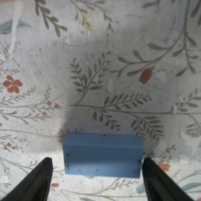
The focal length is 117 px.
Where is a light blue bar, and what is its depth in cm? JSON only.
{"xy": [102, 154], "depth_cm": 8.8}
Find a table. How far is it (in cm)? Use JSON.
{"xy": [99, 76], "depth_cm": 8.7}
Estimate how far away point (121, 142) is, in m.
0.090
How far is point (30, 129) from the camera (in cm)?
10.3
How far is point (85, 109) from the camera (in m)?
0.095
